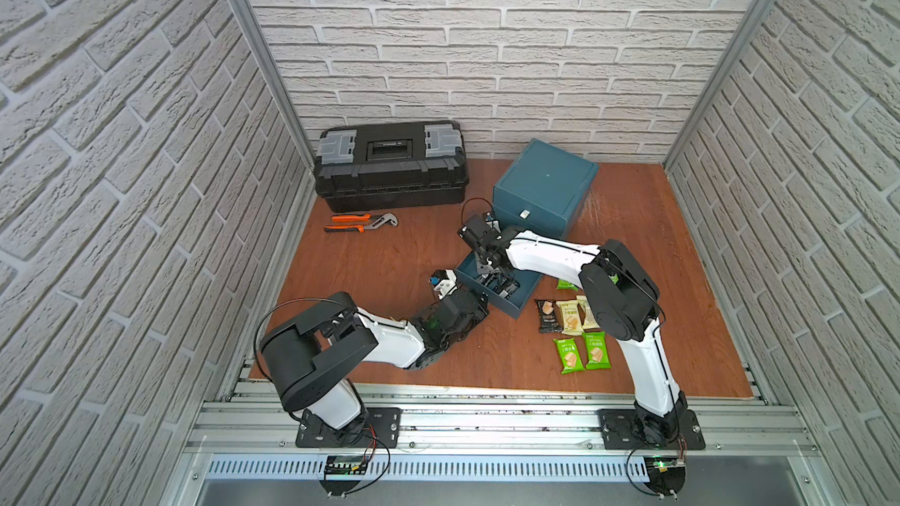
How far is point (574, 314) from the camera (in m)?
0.899
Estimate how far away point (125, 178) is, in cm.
58.8
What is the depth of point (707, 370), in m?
0.839
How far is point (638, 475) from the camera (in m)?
0.713
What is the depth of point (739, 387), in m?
0.817
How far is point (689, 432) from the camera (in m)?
0.752
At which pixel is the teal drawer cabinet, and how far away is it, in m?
(545, 187), 0.878 m
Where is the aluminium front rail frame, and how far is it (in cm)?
(462, 445), 75.1 cm
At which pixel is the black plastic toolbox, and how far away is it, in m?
(382, 166), 0.987 m
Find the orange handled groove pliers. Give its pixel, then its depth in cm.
(367, 220), 107.3 cm
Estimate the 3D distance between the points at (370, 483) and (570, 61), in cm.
104.5
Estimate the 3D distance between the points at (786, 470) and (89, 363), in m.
1.215
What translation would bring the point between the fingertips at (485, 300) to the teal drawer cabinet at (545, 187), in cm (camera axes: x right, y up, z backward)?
14.0, 27.1, 2.5
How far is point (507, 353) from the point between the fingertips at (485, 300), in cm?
12.9
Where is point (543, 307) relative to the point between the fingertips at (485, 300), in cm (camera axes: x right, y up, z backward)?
14.2, -2.0, -0.5
